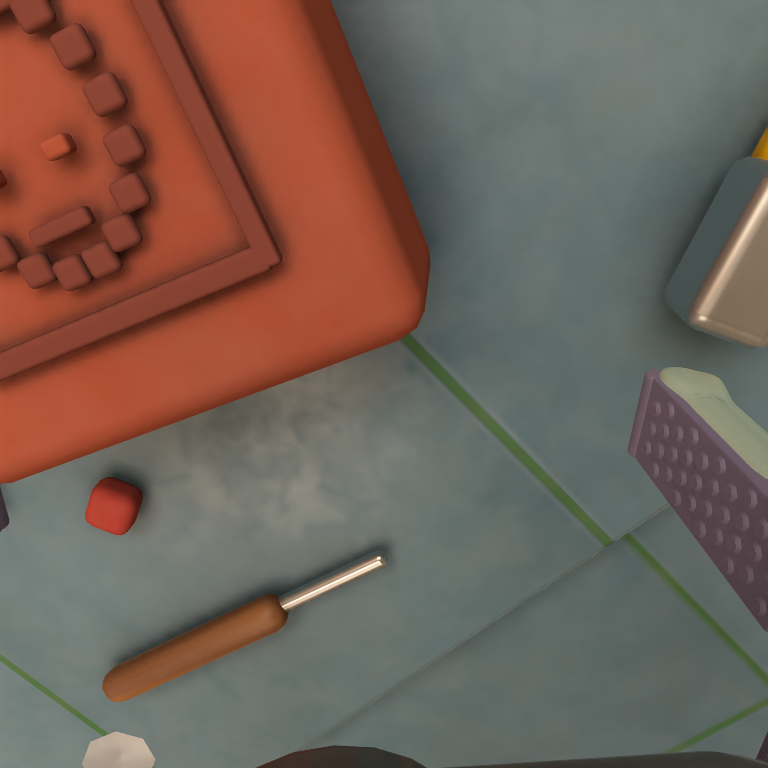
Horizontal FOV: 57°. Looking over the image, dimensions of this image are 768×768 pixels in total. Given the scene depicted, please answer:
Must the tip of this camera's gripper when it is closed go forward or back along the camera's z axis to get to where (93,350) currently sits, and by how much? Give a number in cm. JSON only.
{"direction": "forward", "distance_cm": 20.1}

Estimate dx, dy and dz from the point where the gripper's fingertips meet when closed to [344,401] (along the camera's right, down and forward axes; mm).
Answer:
(-15, 6, 344)

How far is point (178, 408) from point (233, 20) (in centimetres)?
17.3

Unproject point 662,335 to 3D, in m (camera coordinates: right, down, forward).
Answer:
(0.173, -0.030, 0.439)

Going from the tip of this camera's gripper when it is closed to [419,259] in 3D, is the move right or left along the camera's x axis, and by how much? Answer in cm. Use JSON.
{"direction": "right", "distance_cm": 2.9}

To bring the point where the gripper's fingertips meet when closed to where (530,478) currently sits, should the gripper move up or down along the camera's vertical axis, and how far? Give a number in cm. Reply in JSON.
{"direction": "down", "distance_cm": 5.9}

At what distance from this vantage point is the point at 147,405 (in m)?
0.34

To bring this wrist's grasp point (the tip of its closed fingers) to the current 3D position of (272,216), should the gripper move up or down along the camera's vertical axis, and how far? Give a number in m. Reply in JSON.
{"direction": "up", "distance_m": 0.077}

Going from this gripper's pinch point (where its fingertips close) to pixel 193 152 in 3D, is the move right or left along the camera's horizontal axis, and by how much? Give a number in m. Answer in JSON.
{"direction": "left", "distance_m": 0.068}

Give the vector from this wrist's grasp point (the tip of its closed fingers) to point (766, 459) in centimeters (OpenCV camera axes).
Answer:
(6.8, 0.5, -2.7)

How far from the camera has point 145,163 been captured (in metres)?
0.30

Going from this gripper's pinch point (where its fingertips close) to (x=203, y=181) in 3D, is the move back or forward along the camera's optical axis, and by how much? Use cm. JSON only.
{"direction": "forward", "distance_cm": 16.6}

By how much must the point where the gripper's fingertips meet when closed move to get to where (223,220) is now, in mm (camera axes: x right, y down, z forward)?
(-57, -76, 171)

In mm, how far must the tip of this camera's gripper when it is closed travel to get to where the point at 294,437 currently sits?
363

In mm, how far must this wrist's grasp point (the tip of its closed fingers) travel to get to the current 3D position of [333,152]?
188

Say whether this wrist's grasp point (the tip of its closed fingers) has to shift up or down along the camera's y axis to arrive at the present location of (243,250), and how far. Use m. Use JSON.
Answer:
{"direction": "up", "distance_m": 0.062}

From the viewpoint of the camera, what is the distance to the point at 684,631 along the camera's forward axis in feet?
1.92

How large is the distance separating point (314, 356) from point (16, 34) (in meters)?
0.18

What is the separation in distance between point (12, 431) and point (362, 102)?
240 mm

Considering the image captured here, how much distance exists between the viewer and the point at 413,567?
0.52 m
